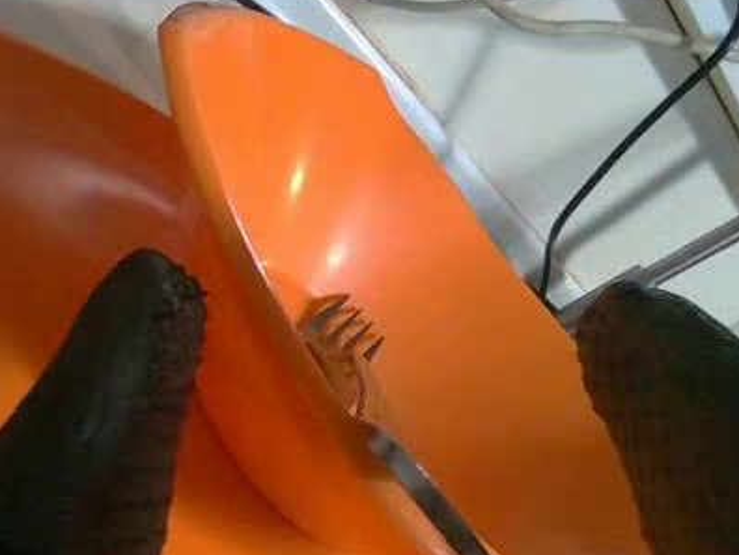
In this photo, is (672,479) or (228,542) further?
(228,542)

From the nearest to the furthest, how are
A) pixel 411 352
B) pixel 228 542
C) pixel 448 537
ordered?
pixel 448 537
pixel 228 542
pixel 411 352

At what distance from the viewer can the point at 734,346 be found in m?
0.081

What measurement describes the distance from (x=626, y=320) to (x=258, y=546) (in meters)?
0.110

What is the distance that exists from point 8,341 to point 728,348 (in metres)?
0.125

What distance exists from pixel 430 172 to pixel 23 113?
0.482ft

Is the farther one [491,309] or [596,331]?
[491,309]

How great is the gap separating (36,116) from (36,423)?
0.132 m

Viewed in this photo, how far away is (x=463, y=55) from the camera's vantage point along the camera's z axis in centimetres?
49.3

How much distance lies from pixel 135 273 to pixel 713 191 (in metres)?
0.594

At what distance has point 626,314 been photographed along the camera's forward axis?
94 millimetres

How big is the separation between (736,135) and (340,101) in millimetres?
425

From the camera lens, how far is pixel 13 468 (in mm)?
60

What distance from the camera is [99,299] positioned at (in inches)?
3.28

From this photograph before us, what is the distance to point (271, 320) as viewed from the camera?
0.343ft

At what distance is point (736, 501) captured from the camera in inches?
2.75

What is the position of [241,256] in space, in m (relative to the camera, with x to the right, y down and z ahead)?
(-0.018, -0.003, 0.105)

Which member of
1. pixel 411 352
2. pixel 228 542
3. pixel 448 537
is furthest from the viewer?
pixel 411 352

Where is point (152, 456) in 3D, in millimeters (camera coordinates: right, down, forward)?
(-22, 18, 74)

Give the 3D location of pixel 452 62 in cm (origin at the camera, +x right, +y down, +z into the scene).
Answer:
(5.4, -14.2, 49.5)

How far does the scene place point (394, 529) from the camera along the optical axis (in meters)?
0.106

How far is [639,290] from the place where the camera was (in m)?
0.096

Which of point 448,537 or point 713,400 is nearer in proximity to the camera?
point 713,400
